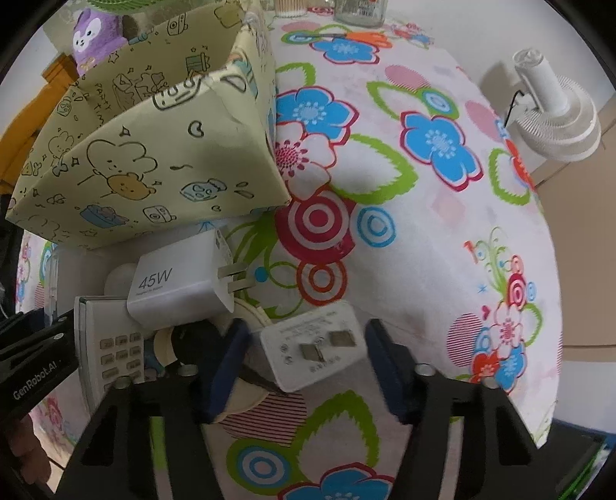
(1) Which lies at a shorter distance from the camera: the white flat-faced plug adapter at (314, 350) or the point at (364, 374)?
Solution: Looks like the white flat-faced plug adapter at (314, 350).
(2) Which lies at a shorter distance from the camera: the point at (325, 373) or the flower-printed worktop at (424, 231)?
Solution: Looks like the point at (325, 373).
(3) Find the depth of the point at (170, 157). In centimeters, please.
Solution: Looks like 7.1 cm.
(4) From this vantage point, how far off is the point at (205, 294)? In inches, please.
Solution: The depth is 4.1 in.
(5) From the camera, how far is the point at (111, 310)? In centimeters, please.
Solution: The depth is 8.5 cm.
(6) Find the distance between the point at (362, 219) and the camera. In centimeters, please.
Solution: Around 14.6 cm.
